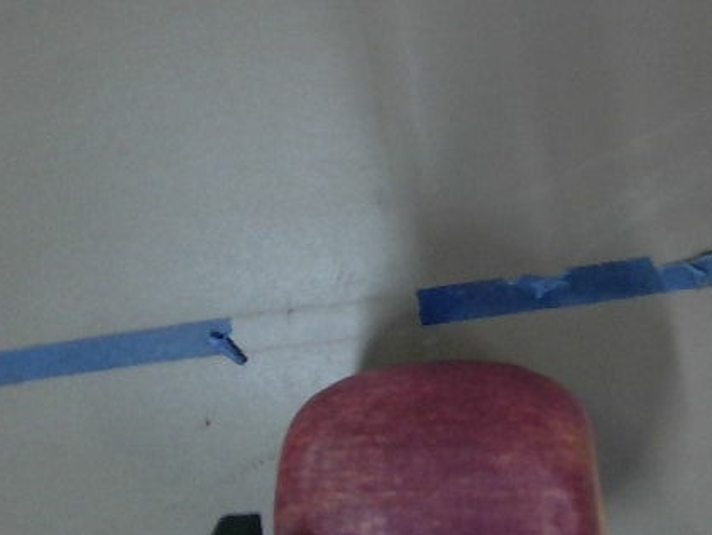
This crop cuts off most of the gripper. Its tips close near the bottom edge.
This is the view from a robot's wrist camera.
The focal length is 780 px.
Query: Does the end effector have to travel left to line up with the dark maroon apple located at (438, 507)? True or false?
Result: true
